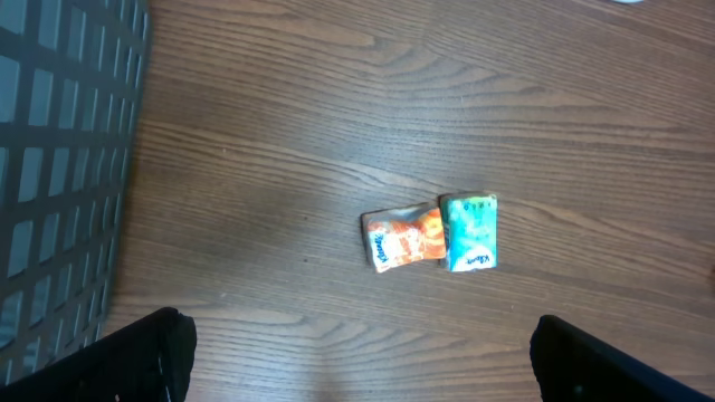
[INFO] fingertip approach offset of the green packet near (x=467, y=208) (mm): 241
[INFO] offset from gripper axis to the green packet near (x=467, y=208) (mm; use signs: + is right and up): 104, -87
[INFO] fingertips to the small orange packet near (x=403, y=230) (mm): 250
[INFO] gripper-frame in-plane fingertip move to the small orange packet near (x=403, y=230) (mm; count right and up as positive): 42, -102
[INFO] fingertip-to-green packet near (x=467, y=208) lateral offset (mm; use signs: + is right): 104
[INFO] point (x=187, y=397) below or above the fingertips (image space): below
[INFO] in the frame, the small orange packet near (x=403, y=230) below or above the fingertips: above
